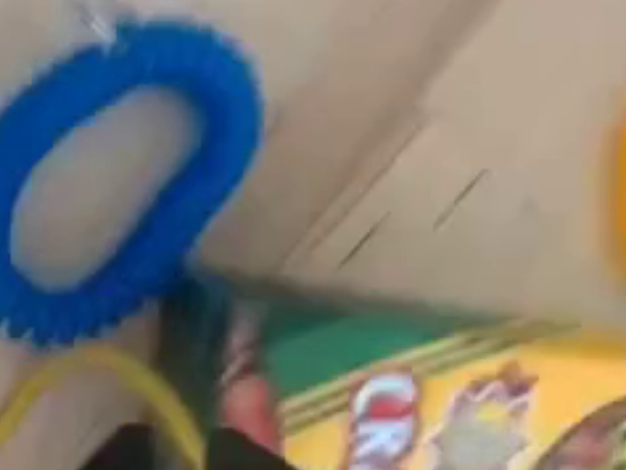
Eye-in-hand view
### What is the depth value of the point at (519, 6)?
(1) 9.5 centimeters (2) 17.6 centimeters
2

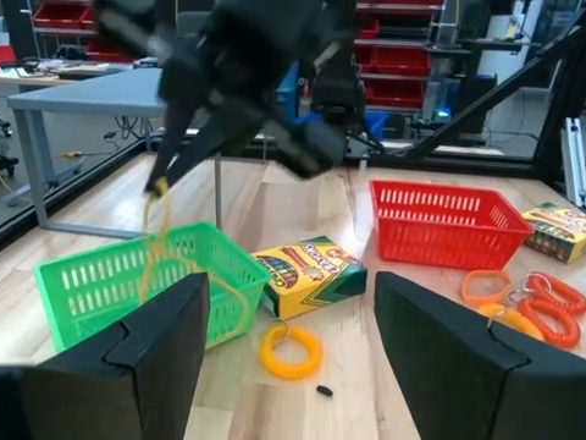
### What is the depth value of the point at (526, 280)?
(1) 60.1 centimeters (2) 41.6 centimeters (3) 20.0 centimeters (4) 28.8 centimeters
2

